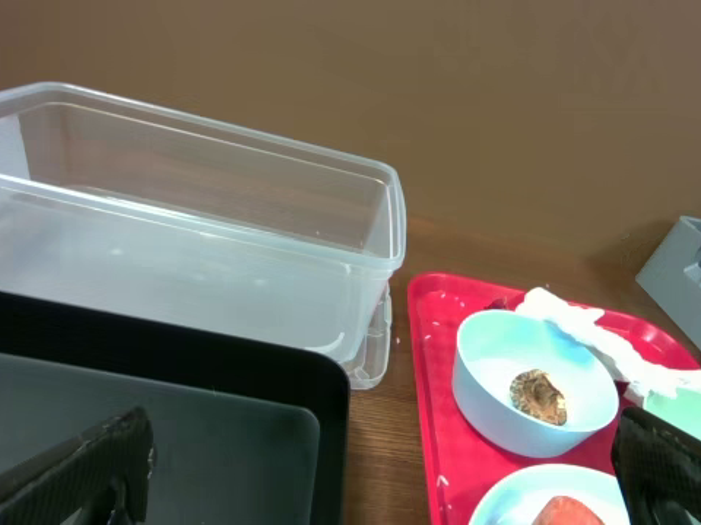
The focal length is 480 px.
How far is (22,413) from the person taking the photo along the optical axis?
266 mm

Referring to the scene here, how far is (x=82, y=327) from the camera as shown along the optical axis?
290mm

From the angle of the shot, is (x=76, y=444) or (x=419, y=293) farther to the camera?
(x=419, y=293)

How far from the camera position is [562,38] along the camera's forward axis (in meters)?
0.505

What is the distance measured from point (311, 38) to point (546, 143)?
0.304m

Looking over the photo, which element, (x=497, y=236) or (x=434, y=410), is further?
(x=497, y=236)

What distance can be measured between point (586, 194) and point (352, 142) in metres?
0.311

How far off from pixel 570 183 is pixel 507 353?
32.5 cm

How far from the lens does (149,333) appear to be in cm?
29.0

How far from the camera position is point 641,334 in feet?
1.576

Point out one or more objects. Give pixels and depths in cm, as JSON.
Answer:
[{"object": "black tray", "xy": [234, 449], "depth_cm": 27.3}, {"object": "tub", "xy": [183, 219], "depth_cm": 28.0}, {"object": "lump bowl", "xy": [495, 401], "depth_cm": 28.9}]

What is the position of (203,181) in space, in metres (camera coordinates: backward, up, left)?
(-0.460, 0.077, 0.138)

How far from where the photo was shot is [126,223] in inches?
11.29

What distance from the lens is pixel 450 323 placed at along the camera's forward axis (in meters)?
0.428

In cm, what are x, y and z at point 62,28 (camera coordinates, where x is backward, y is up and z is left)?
(-54.0, 25.6, 31.4)

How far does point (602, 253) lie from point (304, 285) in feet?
1.664

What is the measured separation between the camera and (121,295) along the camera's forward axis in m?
0.328

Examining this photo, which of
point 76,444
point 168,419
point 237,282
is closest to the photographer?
point 76,444
